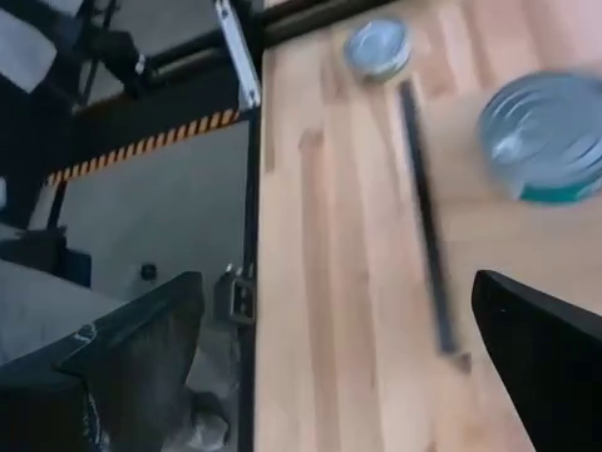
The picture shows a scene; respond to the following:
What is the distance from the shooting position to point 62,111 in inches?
93.65

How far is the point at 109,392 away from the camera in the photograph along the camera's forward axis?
0.209 feet

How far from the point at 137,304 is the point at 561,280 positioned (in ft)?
0.844

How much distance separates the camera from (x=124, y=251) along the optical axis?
1833 millimetres

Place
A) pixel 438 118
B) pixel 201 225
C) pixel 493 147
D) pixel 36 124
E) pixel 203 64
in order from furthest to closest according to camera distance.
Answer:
pixel 36 124 → pixel 201 225 → pixel 203 64 → pixel 438 118 → pixel 493 147

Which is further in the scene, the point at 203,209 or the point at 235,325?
the point at 203,209

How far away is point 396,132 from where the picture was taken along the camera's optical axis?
1.687ft

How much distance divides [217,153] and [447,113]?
161.0 cm

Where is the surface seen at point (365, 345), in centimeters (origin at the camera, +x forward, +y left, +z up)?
(43.1, -6.8, -12.6)

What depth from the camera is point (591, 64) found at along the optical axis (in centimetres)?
28.8

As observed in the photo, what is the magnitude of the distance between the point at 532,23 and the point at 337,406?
50.6 cm

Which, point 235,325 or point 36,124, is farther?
point 36,124

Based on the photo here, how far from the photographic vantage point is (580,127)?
0.247 m

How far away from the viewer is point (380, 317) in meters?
0.436

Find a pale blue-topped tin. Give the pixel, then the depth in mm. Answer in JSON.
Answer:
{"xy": [556, 132], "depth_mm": 252}

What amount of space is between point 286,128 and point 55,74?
237.6cm

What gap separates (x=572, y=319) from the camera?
0.076 metres

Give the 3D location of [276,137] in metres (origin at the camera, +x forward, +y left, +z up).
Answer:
(0.594, 0.035, 0.129)
